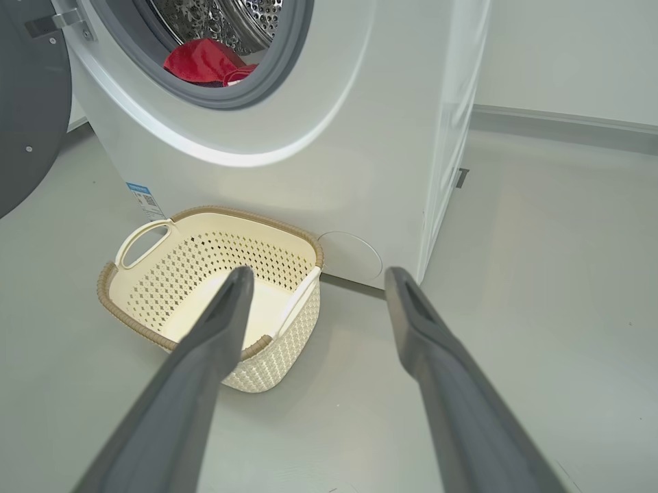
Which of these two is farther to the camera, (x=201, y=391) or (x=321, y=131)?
(x=321, y=131)

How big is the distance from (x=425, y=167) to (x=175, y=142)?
395 millimetres

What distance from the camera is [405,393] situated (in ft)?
1.576

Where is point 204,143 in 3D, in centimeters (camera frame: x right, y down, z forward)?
(-20.2, -16.5, 53.5)

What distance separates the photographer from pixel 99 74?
51.6 cm

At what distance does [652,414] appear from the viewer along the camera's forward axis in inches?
17.50

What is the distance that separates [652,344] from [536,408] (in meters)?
0.233

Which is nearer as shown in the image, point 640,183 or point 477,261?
point 477,261

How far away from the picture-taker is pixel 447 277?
643mm

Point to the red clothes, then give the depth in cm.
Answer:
[203,62], 50.6 cm

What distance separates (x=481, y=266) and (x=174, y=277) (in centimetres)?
57.6

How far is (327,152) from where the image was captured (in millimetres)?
440

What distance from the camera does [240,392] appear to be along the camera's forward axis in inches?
19.25

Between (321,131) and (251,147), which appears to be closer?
(321,131)

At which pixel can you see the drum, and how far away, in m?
(224, 18), 0.741 m

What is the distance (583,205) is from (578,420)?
506 mm

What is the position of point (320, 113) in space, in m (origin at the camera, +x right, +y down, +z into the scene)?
(-0.013, -0.164, 0.426)

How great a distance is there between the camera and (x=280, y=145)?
0.482 m

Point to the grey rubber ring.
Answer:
(279,74)

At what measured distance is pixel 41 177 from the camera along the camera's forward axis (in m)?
0.487
